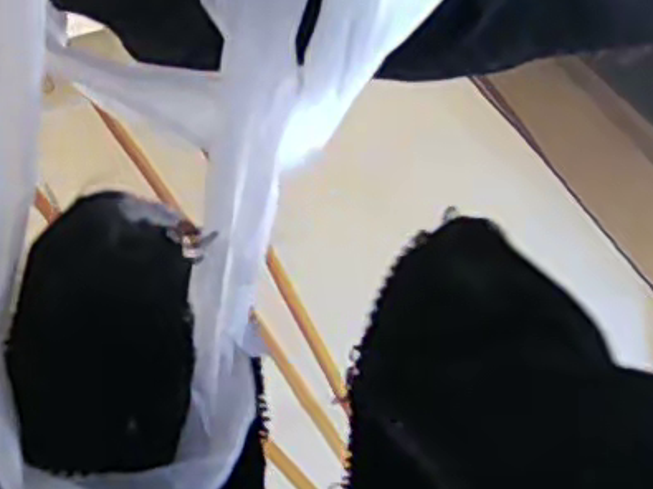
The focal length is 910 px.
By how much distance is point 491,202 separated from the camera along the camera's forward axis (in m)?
0.652

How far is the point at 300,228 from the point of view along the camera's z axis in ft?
1.898

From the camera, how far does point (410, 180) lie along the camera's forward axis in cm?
63.4

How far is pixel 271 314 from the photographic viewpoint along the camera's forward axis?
21.08 inches

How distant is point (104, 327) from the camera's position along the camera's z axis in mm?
99

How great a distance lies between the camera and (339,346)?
0.542 m

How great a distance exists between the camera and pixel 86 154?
1.743 feet
